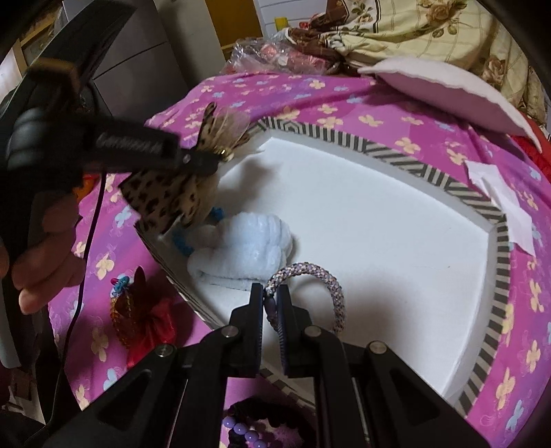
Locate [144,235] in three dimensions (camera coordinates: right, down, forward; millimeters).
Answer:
(-131, 0, 202)

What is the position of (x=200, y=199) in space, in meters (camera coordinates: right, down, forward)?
(-0.050, -0.028, 0.154)

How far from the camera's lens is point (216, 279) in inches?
6.40

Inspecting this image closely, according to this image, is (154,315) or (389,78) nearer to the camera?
(154,315)

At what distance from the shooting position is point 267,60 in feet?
2.031

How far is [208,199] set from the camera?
0.535ft

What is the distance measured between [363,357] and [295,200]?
0.167 m

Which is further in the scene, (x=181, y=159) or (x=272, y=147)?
(x=272, y=147)

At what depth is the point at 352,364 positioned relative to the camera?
63 mm

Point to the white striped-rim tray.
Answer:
(496, 237)

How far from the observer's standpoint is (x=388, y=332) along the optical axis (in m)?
0.123

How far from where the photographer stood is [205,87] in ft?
1.767

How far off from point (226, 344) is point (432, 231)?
19.7 cm

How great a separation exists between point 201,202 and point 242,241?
45 mm

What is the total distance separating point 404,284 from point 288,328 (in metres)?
0.115

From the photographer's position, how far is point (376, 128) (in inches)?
10.44

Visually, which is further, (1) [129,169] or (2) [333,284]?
(2) [333,284]

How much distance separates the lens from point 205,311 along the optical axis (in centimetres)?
15.0
